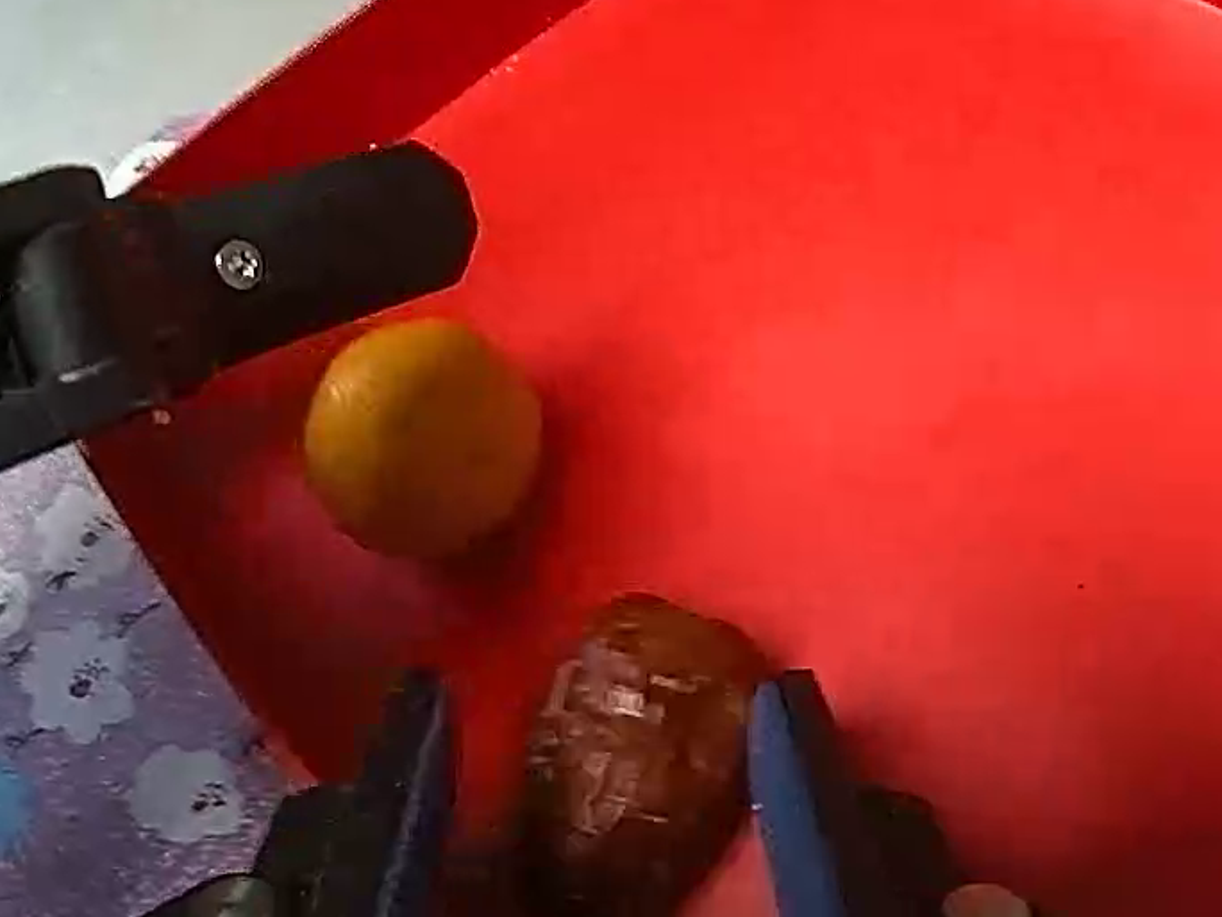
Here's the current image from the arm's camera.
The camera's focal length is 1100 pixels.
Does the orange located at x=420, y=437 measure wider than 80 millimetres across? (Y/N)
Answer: N
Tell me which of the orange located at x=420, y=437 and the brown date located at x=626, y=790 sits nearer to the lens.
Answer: It's the brown date.
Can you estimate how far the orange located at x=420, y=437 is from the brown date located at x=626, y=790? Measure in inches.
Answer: Roughly 2 inches in a straight line.
